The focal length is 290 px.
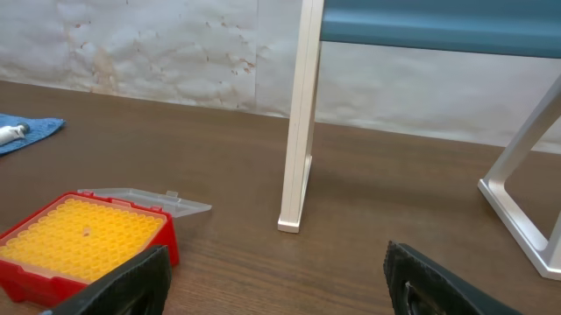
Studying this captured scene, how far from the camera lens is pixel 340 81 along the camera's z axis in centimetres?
59.0

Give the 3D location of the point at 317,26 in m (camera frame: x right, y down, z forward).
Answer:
(0.038, -0.128, 0.277)

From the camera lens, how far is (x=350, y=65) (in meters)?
0.57

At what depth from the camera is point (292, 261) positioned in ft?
1.02

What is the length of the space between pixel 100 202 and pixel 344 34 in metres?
0.29

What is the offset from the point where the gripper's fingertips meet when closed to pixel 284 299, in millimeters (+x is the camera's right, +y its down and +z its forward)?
(5, 103, 172)

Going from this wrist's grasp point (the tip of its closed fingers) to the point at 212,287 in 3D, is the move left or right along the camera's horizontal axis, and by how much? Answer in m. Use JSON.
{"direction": "left", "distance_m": 0.065}

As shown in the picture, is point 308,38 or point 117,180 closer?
point 308,38

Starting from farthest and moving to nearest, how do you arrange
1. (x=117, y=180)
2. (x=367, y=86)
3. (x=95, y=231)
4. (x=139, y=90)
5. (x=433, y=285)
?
1. (x=139, y=90)
2. (x=367, y=86)
3. (x=117, y=180)
4. (x=95, y=231)
5. (x=433, y=285)

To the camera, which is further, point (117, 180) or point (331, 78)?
point (331, 78)

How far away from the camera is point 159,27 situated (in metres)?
0.62

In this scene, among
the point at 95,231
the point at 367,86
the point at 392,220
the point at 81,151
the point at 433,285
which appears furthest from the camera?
the point at 367,86

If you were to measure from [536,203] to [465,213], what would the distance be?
0.391 ft

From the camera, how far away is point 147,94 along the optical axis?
70.6 centimetres

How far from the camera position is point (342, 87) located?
1.951 ft

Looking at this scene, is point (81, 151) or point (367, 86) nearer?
point (81, 151)

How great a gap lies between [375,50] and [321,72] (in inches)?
4.36

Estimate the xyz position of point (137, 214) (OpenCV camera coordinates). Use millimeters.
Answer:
(-138, 55, 280)

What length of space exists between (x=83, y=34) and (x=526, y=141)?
2.877 feet

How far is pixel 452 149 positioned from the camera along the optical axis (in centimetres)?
54.8

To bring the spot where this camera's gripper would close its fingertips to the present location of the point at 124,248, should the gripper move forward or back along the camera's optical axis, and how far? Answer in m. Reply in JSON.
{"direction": "forward", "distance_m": 0.144}

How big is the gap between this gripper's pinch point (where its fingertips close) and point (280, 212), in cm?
24.6

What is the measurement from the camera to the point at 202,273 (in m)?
0.29

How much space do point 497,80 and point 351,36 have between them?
1.355 feet

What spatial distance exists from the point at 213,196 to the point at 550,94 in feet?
1.40

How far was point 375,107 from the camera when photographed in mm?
596

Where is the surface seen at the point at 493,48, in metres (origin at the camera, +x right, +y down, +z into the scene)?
(0.195, -0.101, 0.259)
